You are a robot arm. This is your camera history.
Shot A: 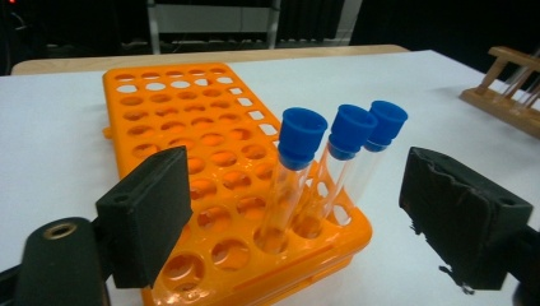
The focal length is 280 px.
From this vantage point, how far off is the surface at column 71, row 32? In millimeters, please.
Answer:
1509 millimeters
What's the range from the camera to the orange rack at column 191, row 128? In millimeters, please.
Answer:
209 millimeters
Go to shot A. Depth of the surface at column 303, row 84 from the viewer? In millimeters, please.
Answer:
409 millimeters
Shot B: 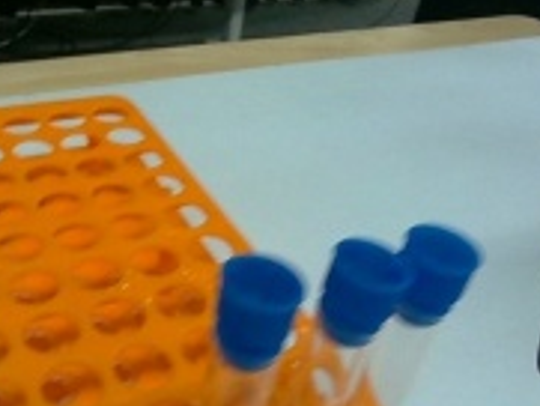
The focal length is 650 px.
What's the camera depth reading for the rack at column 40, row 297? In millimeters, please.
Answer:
212 millimeters
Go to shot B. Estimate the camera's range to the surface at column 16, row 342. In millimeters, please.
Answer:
190 millimeters
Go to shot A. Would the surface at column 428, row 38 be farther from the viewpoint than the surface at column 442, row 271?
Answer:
yes
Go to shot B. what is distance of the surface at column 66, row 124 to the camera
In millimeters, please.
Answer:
315 millimeters
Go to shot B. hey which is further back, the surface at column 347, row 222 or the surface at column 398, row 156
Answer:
the surface at column 398, row 156
